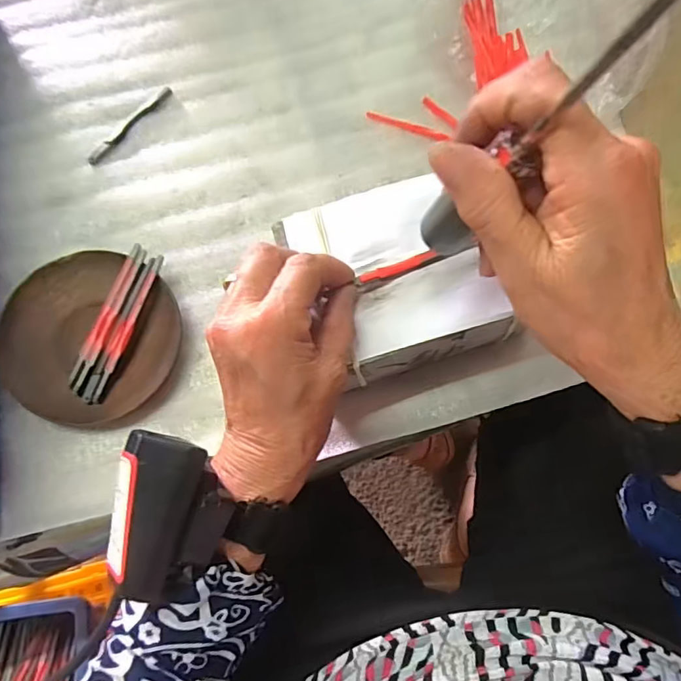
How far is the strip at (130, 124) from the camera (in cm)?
38.0
